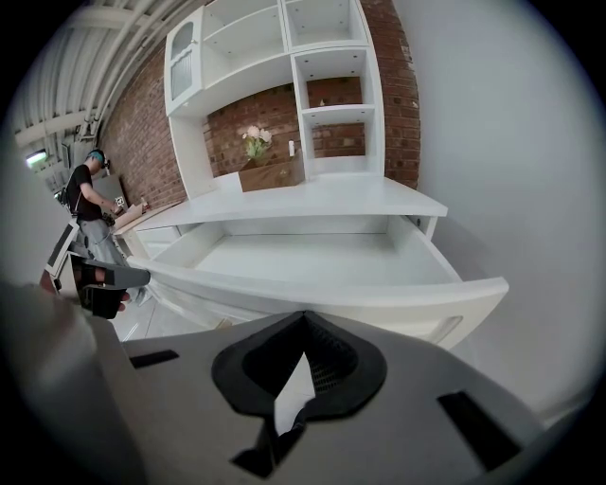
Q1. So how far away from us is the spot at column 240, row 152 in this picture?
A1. about 796 millimeters

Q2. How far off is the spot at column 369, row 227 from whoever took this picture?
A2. about 356 millimeters

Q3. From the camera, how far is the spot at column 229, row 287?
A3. about 127 millimeters

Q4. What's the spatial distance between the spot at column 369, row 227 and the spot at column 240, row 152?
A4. about 906 millimeters

